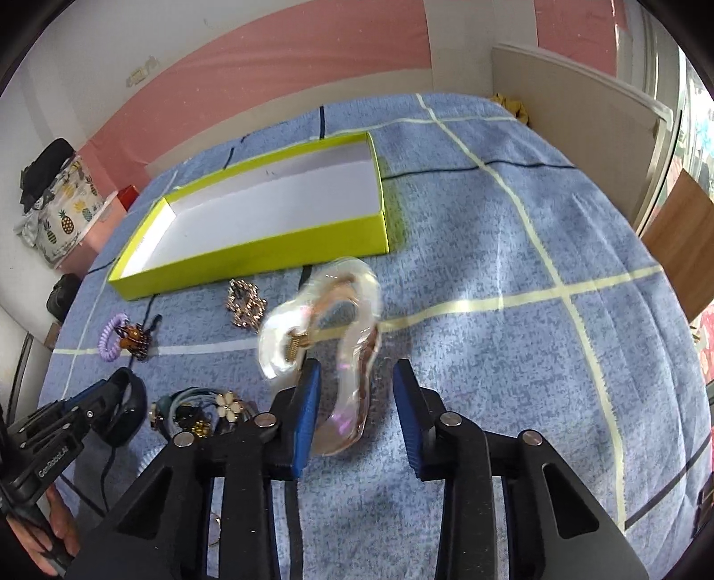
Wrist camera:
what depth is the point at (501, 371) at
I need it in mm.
About 121 mm.
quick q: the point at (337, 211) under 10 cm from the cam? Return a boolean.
False
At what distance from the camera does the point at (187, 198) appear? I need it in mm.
About 287 mm.
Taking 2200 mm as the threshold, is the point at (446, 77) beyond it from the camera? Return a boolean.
False
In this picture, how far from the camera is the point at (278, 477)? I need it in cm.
About 6.3 cm.
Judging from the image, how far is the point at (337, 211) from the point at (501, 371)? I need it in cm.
About 17.2 cm.
